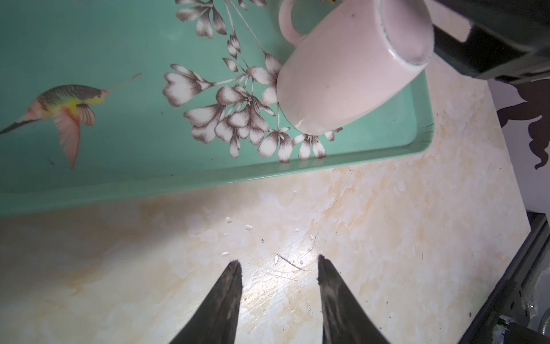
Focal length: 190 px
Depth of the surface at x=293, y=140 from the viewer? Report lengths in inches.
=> Around 7.7 in.
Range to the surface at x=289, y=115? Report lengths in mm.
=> Around 188 mm.
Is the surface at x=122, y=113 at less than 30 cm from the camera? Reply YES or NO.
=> YES.
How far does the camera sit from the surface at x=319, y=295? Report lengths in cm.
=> Around 19.2 cm.
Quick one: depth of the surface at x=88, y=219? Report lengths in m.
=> Around 0.130 m.
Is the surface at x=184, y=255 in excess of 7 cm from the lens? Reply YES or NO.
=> YES.
